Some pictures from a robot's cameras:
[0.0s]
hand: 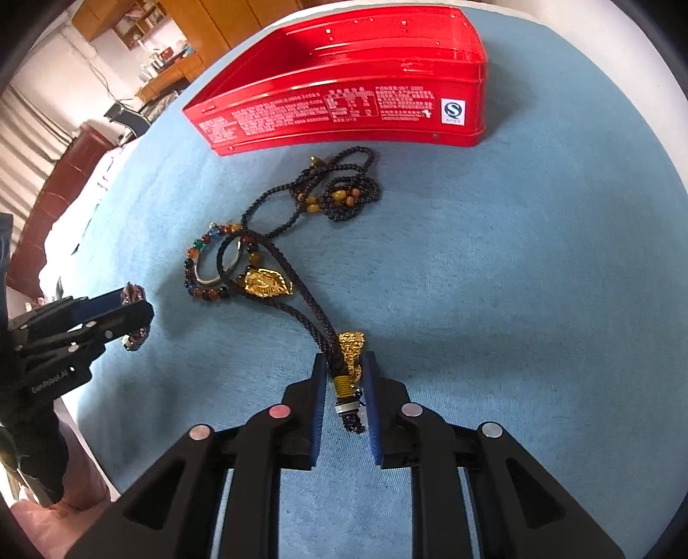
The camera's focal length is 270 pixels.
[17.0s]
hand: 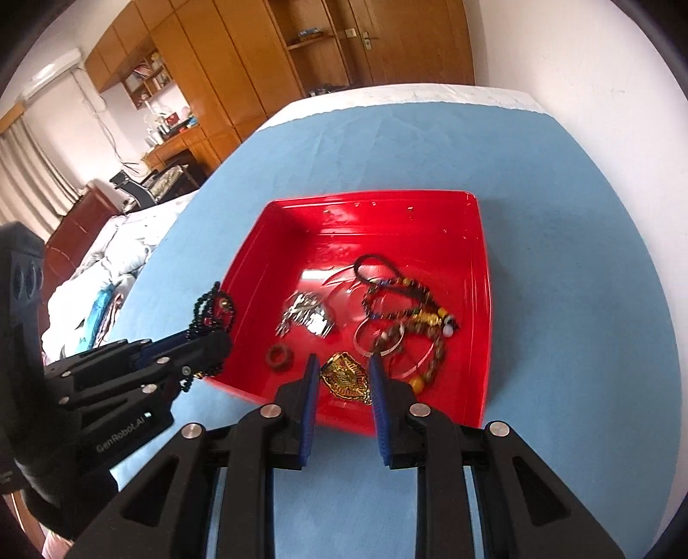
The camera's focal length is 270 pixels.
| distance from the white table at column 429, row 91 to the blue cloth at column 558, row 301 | 79.5 cm |
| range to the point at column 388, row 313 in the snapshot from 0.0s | 12.5 cm |
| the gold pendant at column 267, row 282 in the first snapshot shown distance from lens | 14.2 cm |
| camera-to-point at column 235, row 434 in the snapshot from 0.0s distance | 7.2 cm |
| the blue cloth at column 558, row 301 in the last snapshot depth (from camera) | 21.6 cm |
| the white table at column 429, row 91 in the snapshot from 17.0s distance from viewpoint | 64.4 cm |
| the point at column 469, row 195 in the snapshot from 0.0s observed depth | 13.6 cm |
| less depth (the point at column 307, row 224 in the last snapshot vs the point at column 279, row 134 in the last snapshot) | The point at column 307, row 224 in the last snapshot |
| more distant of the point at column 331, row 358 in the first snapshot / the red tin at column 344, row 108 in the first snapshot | The red tin at column 344, row 108 in the first snapshot |
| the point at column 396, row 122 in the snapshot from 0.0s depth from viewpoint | 14.7 cm |
